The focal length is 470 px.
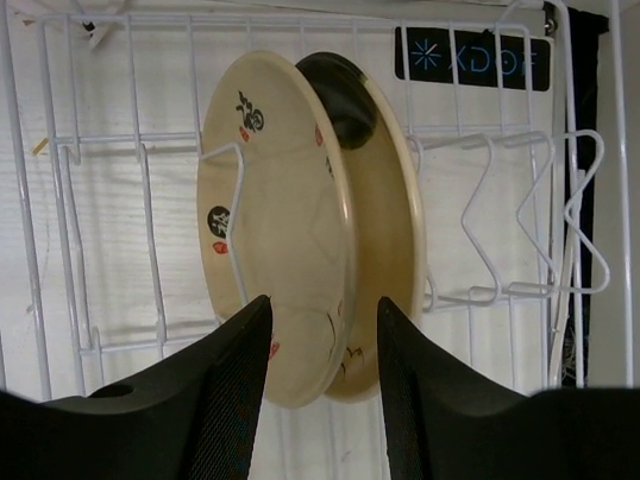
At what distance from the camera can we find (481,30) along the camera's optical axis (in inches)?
11.68

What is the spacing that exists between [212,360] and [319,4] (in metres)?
0.255

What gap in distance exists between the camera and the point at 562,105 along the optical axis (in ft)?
1.012

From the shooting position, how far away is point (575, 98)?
12.34 inches

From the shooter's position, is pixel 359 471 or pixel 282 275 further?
pixel 359 471

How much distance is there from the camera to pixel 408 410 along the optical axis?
2.99 inches

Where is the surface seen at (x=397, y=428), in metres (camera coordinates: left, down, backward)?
(-0.015, 0.036, -0.087)

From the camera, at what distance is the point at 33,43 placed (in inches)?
10.22

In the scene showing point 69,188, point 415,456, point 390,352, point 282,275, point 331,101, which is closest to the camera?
point 415,456

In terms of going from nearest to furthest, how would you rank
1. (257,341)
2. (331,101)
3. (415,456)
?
(415,456), (257,341), (331,101)

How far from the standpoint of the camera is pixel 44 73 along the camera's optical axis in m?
0.258

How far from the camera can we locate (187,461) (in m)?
0.069

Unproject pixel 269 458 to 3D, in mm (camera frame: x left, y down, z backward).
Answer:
(32, 137, -288)

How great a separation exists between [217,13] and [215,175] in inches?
3.86

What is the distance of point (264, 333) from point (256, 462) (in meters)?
0.191

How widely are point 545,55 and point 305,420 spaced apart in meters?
0.286

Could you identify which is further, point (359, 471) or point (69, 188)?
point (359, 471)

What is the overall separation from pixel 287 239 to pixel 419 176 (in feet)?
0.429

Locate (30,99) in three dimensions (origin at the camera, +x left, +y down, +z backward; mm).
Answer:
(156, -76, -260)

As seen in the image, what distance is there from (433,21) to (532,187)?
0.409 feet

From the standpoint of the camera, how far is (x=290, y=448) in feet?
0.953

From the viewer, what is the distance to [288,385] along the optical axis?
18.9 centimetres

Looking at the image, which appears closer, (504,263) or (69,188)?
(69,188)
